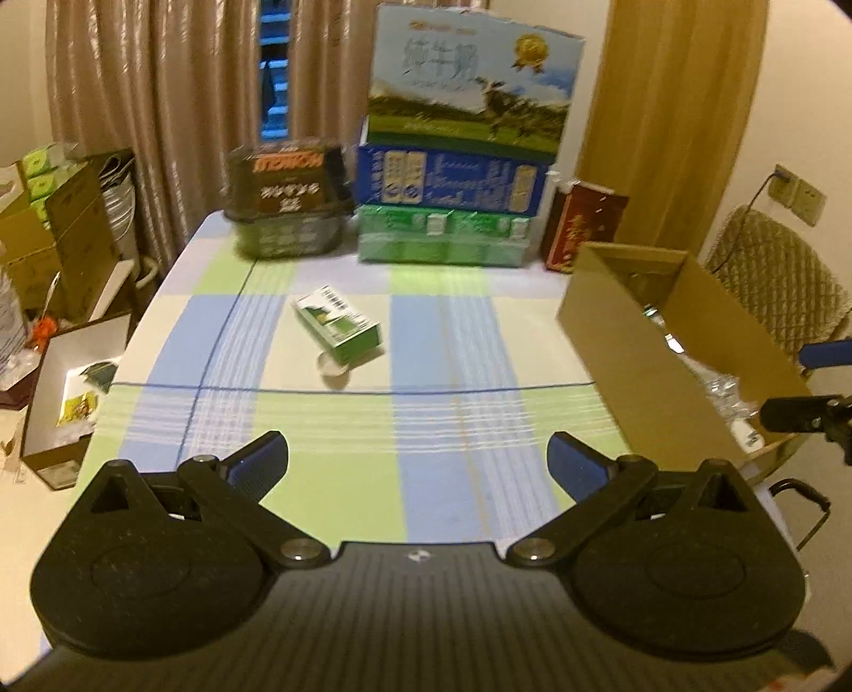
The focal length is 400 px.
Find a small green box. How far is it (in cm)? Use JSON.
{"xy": [344, 332], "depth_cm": 42.6}
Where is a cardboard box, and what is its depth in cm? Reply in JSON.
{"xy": [664, 414], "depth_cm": 33.3}
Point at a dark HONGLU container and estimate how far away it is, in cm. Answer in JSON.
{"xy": [288, 205], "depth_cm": 52.0}
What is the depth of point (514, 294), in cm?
58.6
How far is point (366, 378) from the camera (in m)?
0.436
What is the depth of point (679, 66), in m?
0.566
